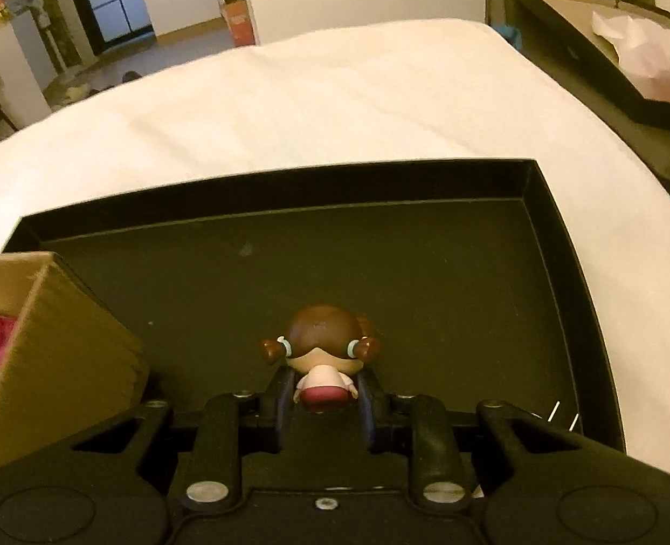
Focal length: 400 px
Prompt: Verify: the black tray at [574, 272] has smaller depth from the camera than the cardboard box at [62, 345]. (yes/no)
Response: no

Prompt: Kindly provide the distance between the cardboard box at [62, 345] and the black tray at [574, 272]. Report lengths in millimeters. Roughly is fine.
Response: approx. 242 millimetres

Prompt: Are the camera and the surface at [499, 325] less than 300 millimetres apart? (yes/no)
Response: yes

